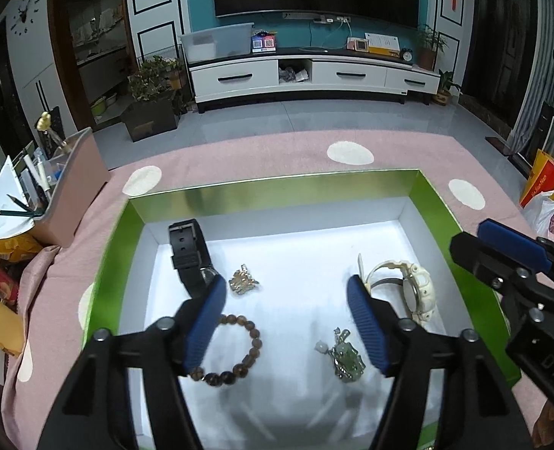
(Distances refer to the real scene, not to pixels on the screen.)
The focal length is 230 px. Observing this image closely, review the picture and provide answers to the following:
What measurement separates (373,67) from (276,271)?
5.926 ft

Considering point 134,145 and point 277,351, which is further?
point 134,145

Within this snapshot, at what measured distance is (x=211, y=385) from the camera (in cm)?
14.4

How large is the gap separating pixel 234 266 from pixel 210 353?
8.4cm

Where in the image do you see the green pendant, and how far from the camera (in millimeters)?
[344,355], 151 millimeters

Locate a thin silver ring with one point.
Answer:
(386,281)

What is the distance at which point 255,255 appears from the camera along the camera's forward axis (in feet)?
0.73

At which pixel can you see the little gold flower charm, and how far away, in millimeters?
(242,279), 192 millimeters

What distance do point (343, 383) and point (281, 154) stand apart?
29.9 centimetres

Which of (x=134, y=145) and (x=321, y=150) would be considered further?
(x=134, y=145)

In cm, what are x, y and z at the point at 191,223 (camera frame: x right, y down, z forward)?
(-6.4, -0.1, 16.7)

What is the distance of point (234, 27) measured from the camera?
1083mm

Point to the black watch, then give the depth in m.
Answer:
(192, 258), 0.160 m

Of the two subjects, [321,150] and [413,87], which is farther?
[413,87]

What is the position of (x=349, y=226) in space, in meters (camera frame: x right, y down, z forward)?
(0.076, 0.002, 0.237)

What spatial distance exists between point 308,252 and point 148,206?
0.16m

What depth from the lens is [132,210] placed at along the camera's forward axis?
7.35 inches

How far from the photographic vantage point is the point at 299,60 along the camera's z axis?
54.60 inches

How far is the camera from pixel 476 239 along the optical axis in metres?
0.09

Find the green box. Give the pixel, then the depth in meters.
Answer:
[110,251], 0.150 meters

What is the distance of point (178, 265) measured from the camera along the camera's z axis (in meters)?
0.16

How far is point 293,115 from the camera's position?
1.41m

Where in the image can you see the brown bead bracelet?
(232, 352)
